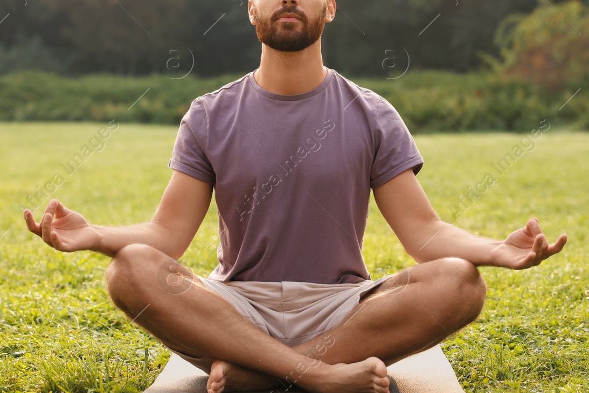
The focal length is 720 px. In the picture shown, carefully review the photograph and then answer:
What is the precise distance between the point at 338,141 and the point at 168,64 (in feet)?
127

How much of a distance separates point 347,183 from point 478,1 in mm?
32693

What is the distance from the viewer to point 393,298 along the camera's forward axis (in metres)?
2.80

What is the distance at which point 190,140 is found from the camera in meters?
3.14

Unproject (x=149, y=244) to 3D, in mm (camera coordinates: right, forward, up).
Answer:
(-601, 2964, -198)

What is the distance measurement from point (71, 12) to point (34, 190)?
30.6 metres

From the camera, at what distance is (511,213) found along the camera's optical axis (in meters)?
7.78

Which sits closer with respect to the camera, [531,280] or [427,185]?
[531,280]

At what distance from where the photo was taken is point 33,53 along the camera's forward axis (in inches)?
1428

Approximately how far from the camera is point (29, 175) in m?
11.5

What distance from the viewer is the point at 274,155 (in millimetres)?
3026

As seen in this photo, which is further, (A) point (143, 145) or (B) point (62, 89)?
(B) point (62, 89)

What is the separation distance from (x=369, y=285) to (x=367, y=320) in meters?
0.22

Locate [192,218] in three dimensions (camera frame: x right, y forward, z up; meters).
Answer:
(-0.45, 3.15, -0.10)

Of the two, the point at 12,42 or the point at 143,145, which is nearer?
the point at 143,145

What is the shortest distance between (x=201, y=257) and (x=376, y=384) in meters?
3.12

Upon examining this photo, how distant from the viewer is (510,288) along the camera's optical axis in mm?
4665

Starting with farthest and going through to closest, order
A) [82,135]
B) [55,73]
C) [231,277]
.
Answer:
[55,73] > [82,135] > [231,277]

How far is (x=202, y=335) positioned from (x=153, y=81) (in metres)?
28.2

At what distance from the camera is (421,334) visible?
281 cm

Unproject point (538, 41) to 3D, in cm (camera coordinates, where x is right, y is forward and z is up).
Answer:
(804, 2357, 510)

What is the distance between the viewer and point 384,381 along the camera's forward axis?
265cm

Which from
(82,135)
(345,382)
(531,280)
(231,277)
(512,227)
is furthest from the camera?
(82,135)
